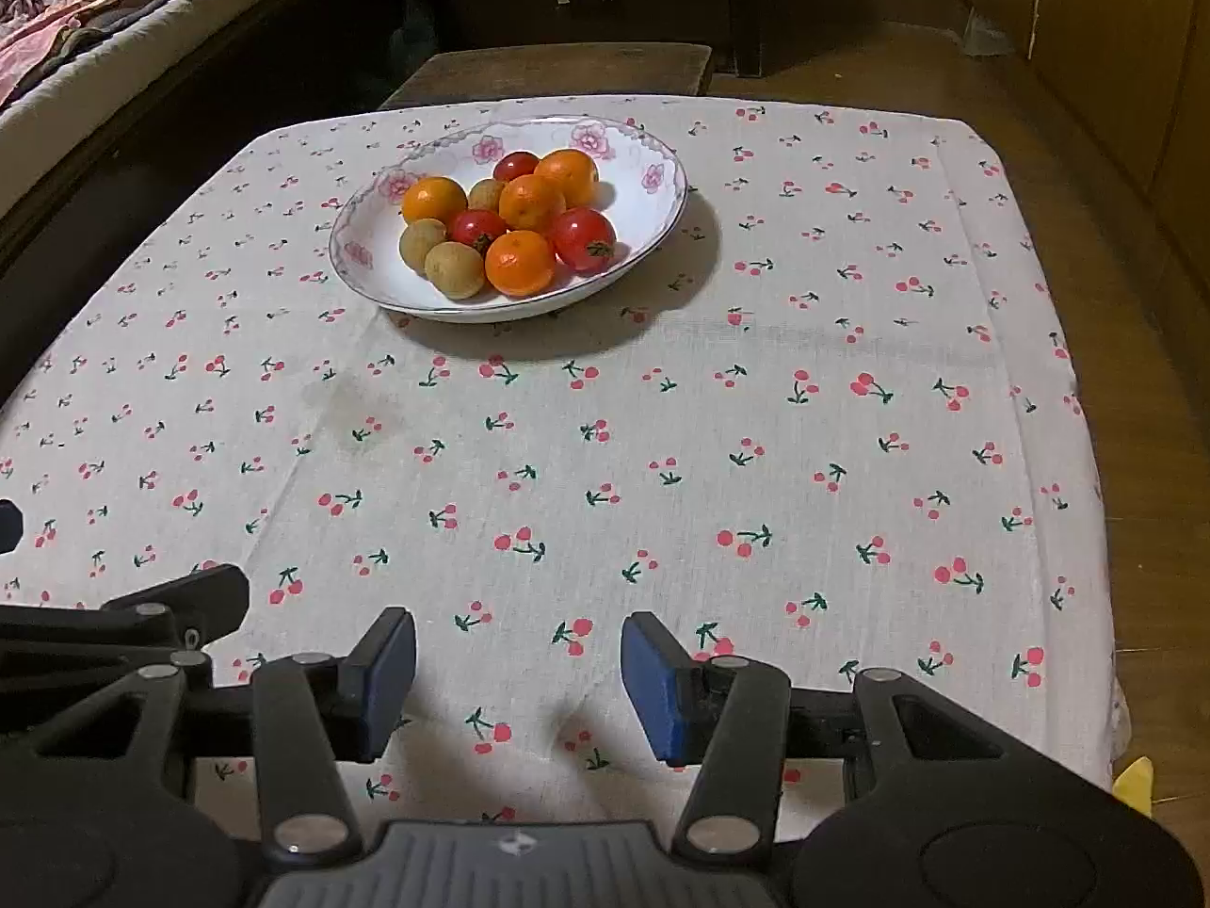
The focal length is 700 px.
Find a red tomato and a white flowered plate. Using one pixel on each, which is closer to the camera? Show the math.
Red tomato: at (580, 235), depth ~ 31.2 cm
White flowered plate: at (642, 185), depth ~ 35.6 cm
Compare the depths: 31.2 < 35.6
Closer to the camera: red tomato
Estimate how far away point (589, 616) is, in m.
0.238
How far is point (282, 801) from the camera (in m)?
0.061
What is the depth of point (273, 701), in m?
0.083
